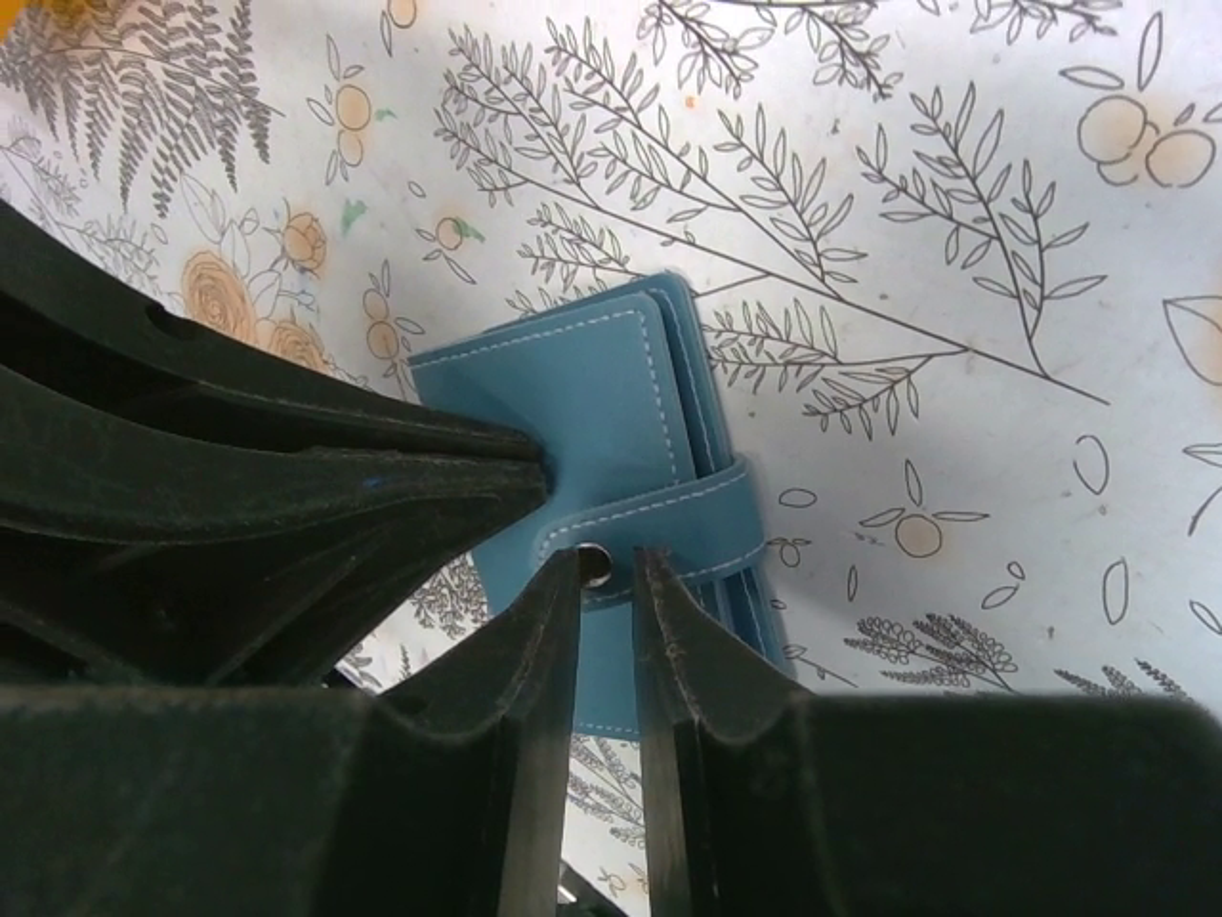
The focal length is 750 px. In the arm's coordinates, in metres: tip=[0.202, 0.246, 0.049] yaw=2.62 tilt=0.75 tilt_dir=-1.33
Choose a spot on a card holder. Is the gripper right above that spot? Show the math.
Card holder: at (604, 377)
Where the gripper would land: (625, 550)
Gap right in the picture ≈ -0.013 m
Gap up in the picture ≈ 0.032 m
Picture right, in the arm's axes = (cos(yaw), sin(yaw)) = (cos(2.62), sin(2.62)) = (-0.867, 0.498)
Picture up, in the arm's axes = (-sin(yaw), cos(yaw)) = (-0.498, -0.867)
Move = gap right × picture right + gap up × picture up = -0.013 × (-0.867, 0.498) + 0.032 × (-0.498, -0.867) = (-0.005, -0.034) m
Target = tip + move = (0.202, 0.246) + (-0.005, -0.034) = (0.197, 0.212) m
Distance to move = √((-0.005)² + (-0.034)²) = 0.034 m
Lined up (within 0.02 m)? 0.034 ≥ 0.02, so no
